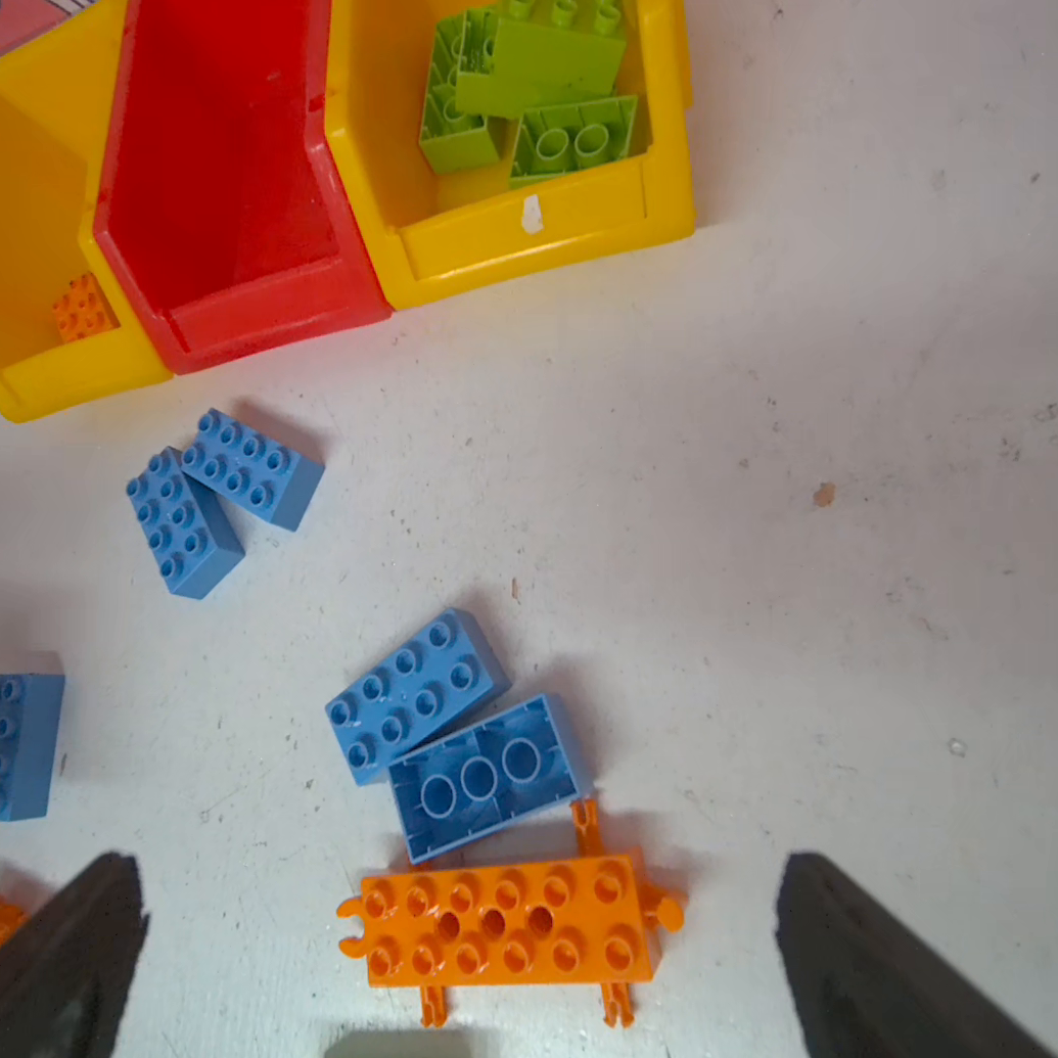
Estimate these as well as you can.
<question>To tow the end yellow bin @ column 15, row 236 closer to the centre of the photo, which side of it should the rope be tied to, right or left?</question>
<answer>Right</answer>
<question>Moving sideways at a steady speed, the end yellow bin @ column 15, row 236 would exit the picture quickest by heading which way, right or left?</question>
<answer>Left</answer>
